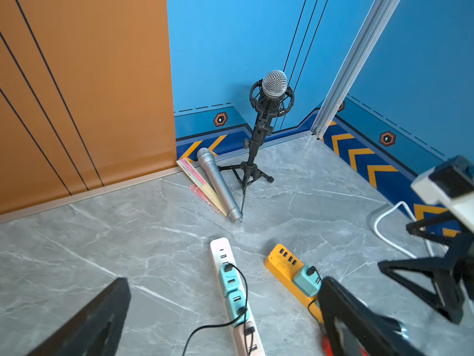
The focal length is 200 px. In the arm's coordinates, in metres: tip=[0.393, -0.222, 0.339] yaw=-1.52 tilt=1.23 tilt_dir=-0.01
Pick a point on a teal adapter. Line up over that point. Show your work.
Teal adapter: at (307, 278)
Spot straight below the gripper: (191, 351)
Error right in the picture ≈ 0.190 m
Error up in the picture ≈ 0.087 m
Picture right, in the arm's axes = (cos(yaw), sin(yaw)) = (cos(-1.52), sin(-1.52)) = (0.051, -0.999)
Picture up, in the arm's axes = (-sin(yaw), cos(yaw)) = (0.999, 0.051)
Move = error right · picture right + error up · picture up = 0.190 · (0.051, -0.999) + 0.087 · (0.999, 0.051) = (0.097, -0.185) m
New position = tip + move = (0.393, -0.222) + (0.097, -0.185) = (0.490, -0.407) m
Length of the move = √(0.097² + (-0.185)²) = 0.209 m
Lined up already (within 0.02 m)? 0.209 ≥ 0.02, so no
